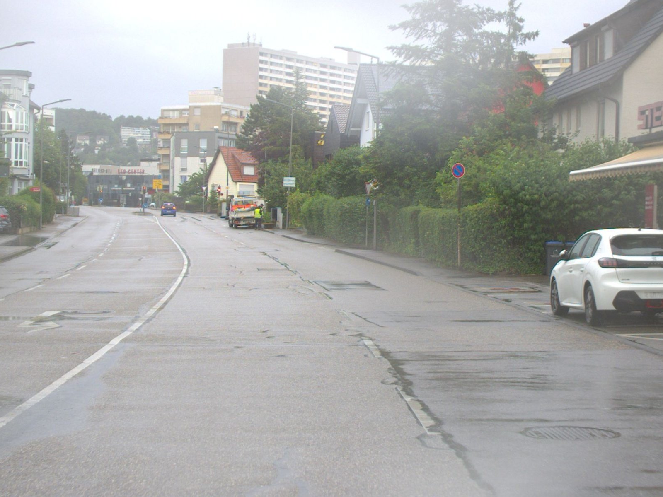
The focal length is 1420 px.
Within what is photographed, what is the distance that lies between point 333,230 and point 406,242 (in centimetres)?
2142

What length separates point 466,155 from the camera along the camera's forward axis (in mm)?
47164

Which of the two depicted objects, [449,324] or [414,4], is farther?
[414,4]

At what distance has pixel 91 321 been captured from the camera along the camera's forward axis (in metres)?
21.4

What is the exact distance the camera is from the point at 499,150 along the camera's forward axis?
4681 centimetres

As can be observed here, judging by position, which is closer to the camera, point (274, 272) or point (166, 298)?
point (166, 298)

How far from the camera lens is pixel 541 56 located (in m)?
59.6

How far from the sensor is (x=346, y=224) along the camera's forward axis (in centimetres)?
7379

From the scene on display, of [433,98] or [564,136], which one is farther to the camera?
[433,98]

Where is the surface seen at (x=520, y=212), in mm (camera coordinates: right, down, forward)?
(5119, -961, 38567)

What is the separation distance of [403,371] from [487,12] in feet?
144

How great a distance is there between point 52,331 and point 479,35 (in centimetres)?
4131

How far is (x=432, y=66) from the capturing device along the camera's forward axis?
58093 millimetres

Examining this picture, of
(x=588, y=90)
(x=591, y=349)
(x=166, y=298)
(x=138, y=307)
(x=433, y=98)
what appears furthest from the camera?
(x=433, y=98)

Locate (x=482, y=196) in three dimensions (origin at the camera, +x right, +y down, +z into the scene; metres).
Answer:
(4.61, -1.60, 43.46)

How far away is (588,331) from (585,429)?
9517 millimetres

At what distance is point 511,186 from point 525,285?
24.2 ft

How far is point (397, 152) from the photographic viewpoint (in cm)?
5664

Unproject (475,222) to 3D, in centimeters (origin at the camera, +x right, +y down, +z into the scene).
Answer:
(408, -74, 4027)

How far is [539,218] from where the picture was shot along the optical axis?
126 ft

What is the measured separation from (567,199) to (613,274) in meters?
17.5

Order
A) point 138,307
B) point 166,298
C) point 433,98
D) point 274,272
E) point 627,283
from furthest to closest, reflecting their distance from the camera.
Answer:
point 433,98
point 274,272
point 166,298
point 138,307
point 627,283

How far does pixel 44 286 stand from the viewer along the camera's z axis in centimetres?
3126
